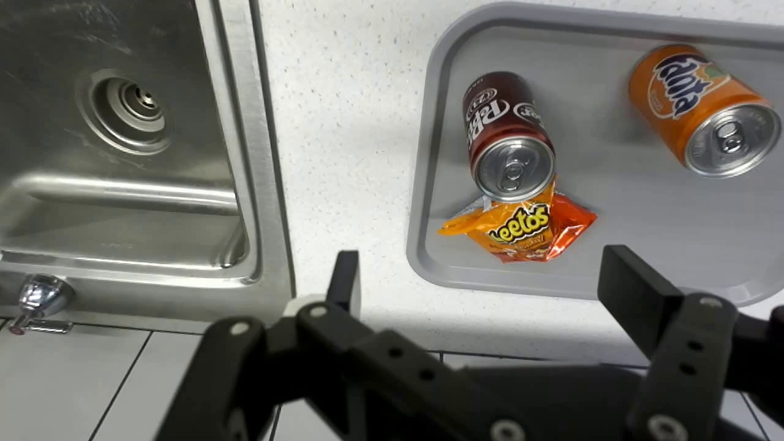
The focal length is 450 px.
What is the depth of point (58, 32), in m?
0.50
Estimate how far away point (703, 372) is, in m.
0.08
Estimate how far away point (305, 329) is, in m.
0.11
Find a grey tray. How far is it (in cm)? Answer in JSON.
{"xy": [649, 226], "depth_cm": 45.6}
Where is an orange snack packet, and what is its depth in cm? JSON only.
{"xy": [526, 229], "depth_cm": 38.9}
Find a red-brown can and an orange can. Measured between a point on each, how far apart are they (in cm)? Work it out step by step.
Red-brown can: at (500, 114), depth ≈ 30.6 cm
Orange can: at (686, 97), depth ≈ 29.1 cm
Offset across the image ≈ 11.8 cm
Depth offset = 30.6 − 29.1 = 1.5 cm
Total distance = √(offset across the image² + depth offset²) = √(11.8² + 1.5²) = 11.9 cm
